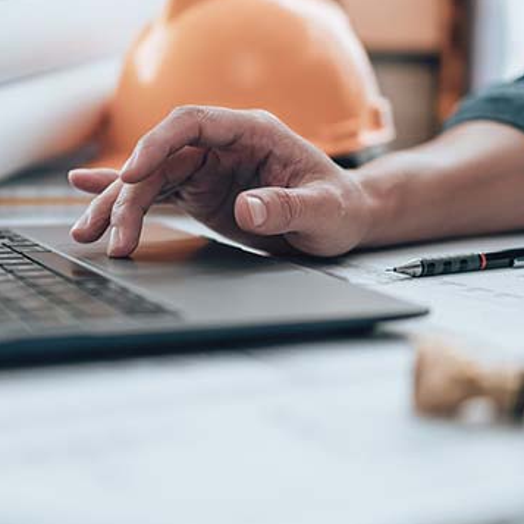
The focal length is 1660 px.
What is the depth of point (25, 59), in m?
1.61
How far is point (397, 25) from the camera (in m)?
3.26
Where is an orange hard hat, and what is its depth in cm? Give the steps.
Location: (250, 63)
Edge pixels: (126, 60), (370, 66)
Span in the image = sqrt((370 - 126)^2 + (66 - 60)^2) = 244 px
Real span: about 22.5 cm
Distance from the camera = focal length * real span / span in the image = 1660 * 22.5 / 244 = 153.1 cm
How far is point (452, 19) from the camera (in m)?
3.47
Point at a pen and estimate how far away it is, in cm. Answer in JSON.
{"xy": [493, 260], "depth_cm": 116.6}
